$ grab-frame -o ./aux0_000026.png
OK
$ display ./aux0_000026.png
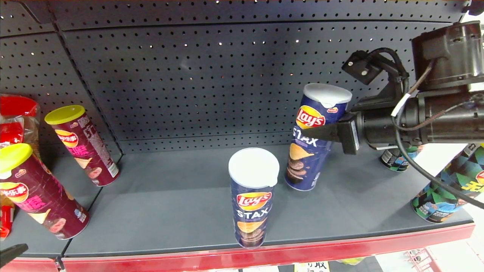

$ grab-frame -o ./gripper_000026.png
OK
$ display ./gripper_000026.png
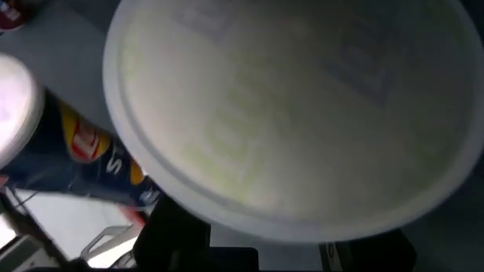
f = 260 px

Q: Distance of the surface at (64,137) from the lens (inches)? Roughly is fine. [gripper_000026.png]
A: approx. 5 inches
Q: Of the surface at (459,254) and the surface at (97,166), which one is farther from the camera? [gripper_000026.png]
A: the surface at (459,254)
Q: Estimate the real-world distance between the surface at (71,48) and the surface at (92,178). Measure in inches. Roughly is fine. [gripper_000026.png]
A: approx. 13 inches
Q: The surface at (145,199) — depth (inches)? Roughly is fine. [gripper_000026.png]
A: approx. 9 inches
